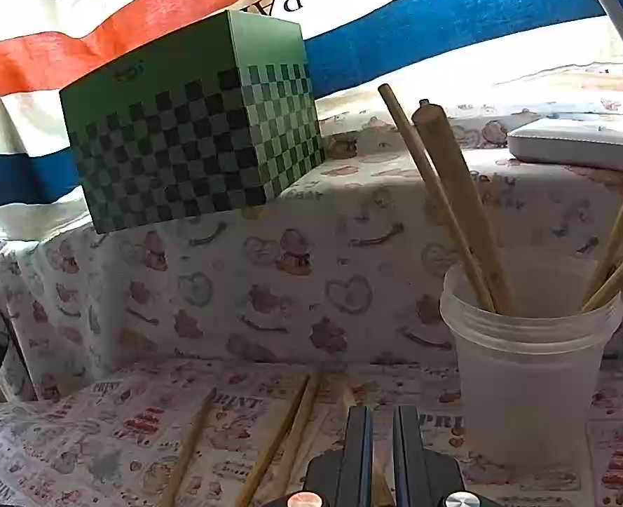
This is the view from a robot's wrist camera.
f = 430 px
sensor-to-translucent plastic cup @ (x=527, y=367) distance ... 17 centimetres
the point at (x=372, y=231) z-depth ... 29 centimetres
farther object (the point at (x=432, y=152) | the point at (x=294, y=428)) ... the point at (x=294, y=428)
